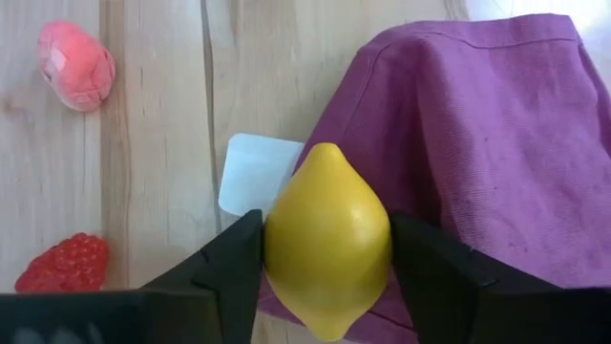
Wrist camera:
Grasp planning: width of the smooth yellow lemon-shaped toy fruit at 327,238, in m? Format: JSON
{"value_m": 0.044}
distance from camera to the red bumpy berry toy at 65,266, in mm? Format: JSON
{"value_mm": 102}
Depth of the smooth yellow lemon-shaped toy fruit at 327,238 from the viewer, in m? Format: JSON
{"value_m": 0.087}
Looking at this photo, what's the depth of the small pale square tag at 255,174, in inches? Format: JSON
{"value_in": 5.0}
